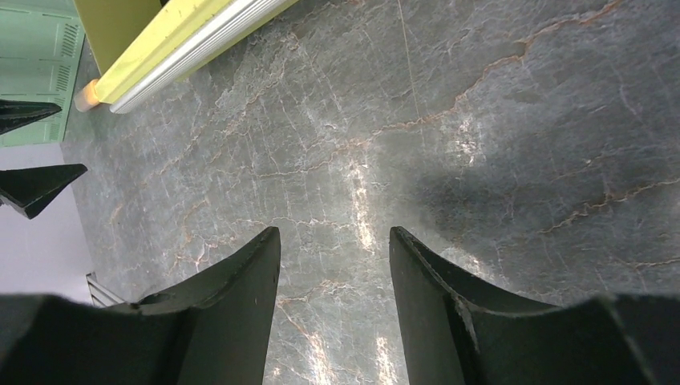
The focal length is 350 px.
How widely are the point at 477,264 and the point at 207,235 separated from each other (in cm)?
24.0

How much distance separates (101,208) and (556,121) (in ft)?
2.02

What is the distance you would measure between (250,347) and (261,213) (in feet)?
0.50

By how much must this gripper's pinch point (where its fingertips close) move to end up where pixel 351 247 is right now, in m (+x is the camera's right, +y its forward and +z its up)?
(0.009, 0.044, -0.013)

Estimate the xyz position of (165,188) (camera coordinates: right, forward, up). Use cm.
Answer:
(-17.5, 35.1, 0.6)

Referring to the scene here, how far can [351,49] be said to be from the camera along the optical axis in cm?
16.5

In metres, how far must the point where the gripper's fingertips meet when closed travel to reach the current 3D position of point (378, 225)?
0.04

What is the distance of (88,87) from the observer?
392mm

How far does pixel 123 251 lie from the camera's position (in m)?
0.51

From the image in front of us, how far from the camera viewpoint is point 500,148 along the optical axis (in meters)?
0.13

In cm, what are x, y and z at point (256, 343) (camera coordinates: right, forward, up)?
(-2.5, 10.4, -4.5)

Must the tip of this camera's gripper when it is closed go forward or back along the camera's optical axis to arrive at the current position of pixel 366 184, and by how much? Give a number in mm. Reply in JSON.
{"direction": "forward", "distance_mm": 27}

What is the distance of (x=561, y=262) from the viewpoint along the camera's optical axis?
12.4 centimetres

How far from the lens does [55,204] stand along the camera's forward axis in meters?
0.70

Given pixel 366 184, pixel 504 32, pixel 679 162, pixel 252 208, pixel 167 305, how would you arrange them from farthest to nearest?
pixel 252 208, pixel 366 184, pixel 504 32, pixel 679 162, pixel 167 305

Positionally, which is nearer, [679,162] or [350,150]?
[679,162]

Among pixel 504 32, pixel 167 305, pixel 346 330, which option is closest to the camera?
pixel 167 305

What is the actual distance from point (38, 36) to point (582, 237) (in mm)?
538

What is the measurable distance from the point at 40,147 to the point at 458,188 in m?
0.84

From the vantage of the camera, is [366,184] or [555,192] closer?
[555,192]

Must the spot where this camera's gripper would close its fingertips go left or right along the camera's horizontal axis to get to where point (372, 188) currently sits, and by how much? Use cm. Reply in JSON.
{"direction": "right", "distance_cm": 1.9}

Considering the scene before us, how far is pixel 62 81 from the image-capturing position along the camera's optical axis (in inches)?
18.55

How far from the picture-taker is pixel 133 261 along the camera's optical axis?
0.48 m

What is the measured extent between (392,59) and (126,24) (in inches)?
7.36

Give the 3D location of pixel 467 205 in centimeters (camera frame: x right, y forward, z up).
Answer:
(5.4, 14.4, -0.5)

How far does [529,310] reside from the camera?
66 millimetres
